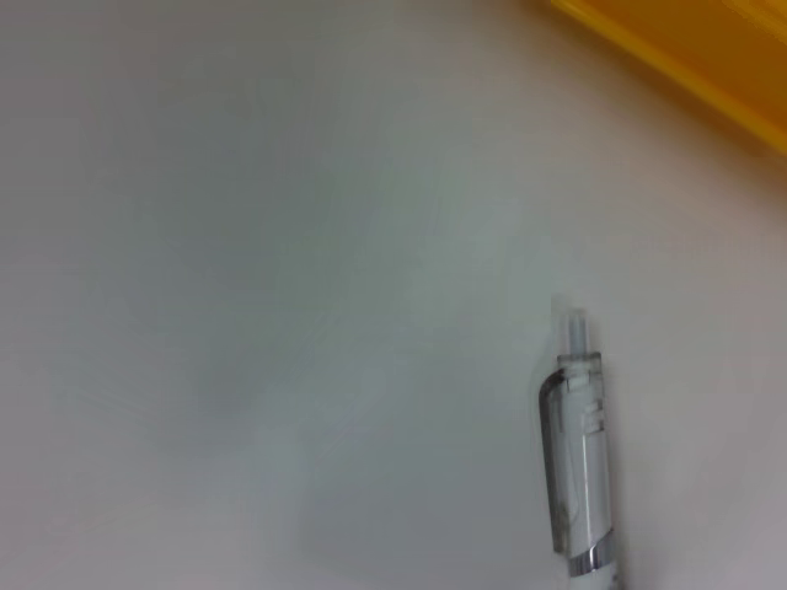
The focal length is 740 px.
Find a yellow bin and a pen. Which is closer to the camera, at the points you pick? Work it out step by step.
Yellow bin: pixel (722, 48), depth ≈ 15.0 cm
Pen: pixel (572, 392), depth ≈ 18.7 cm
Depths: 15.0 < 18.7
Answer: yellow bin
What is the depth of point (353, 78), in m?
0.203
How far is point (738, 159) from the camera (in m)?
0.197
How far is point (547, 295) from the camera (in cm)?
19.5
